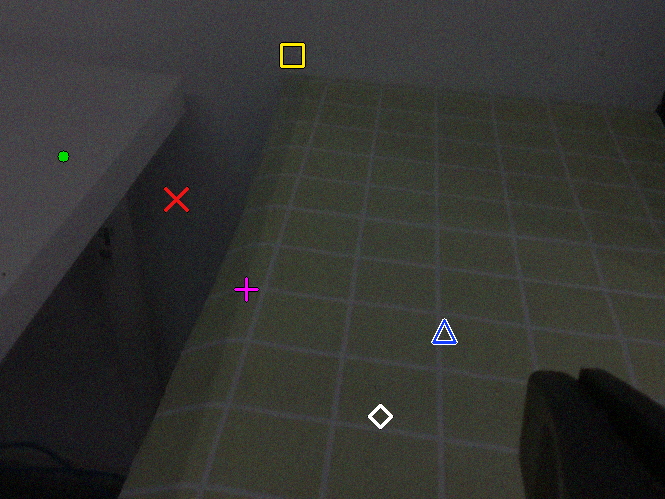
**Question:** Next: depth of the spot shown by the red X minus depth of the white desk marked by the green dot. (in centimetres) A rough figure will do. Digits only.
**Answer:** 23

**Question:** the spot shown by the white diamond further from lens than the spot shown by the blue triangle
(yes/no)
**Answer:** No

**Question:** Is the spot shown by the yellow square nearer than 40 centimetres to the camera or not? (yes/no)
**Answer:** No

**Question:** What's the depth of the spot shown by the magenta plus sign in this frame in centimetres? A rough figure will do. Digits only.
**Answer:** 35

